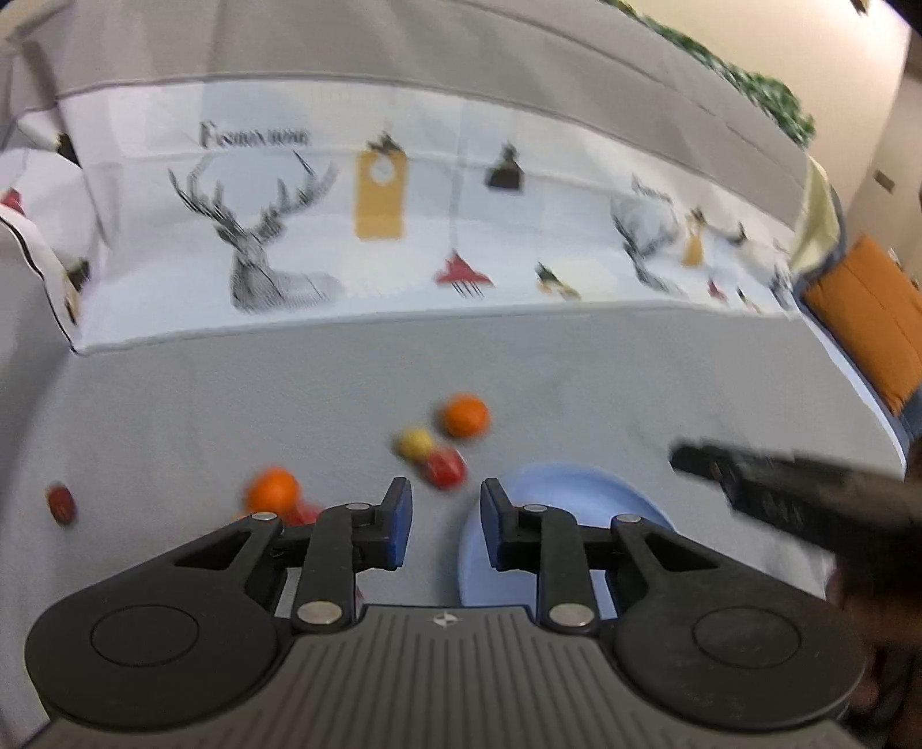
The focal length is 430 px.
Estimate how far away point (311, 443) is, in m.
0.32
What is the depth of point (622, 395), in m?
0.45
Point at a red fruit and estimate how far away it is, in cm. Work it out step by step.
Pixel: (445, 467)
Opposite edges: (430, 454), (461, 485)
Size in the image = √((461 - 430)² + (485 - 454)²) = 44 px
Physical size ≈ 3.4 cm
Distance from the camera = focal length · physical size / size in the image = 430 · 3.4 / 44 = 33.2 cm
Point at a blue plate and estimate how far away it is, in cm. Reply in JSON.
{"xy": [582, 490], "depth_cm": 33.5}
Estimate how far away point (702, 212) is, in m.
0.69
